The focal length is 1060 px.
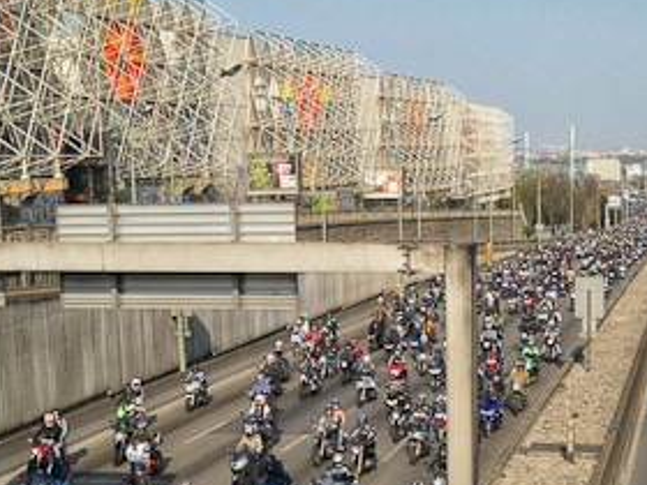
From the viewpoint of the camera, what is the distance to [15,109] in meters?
64.8

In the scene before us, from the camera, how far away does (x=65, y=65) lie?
229ft

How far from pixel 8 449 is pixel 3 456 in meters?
0.40

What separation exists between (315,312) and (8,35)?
25654mm

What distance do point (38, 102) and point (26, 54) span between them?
495 centimetres

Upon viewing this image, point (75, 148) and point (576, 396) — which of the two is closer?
point (576, 396)

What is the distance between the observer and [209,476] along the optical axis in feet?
81.4

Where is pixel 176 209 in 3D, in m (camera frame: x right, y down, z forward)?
(-1.92, -0.42, 14.49)

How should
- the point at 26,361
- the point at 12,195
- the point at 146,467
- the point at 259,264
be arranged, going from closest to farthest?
1. the point at 259,264
2. the point at 146,467
3. the point at 26,361
4. the point at 12,195

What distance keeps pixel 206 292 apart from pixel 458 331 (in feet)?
14.2

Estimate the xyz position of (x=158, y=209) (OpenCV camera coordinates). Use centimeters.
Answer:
(-219, -42, 1468)

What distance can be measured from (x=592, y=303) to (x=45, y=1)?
159 feet

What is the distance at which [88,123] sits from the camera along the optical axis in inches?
2872

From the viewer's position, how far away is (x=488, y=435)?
26.8 metres

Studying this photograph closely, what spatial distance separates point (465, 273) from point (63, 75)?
200ft

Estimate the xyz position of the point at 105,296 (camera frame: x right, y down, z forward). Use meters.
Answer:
(-3.09, 0.80, 15.52)

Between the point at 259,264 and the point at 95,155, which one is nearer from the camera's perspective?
the point at 259,264

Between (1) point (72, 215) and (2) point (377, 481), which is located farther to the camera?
(2) point (377, 481)

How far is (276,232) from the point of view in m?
14.1

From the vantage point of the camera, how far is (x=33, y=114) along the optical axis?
6253 centimetres

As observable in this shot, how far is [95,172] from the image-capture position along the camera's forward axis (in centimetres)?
6902

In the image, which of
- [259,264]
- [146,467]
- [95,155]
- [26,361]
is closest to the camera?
[259,264]

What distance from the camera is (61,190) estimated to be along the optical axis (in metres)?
54.9
